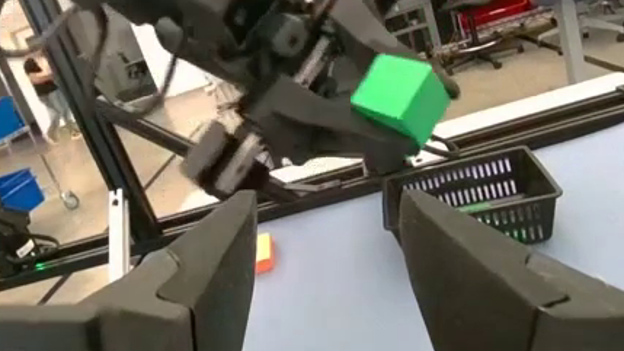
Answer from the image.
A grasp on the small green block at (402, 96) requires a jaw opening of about 3.9 centimeters.
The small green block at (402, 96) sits 20.7 centimeters from the camera.
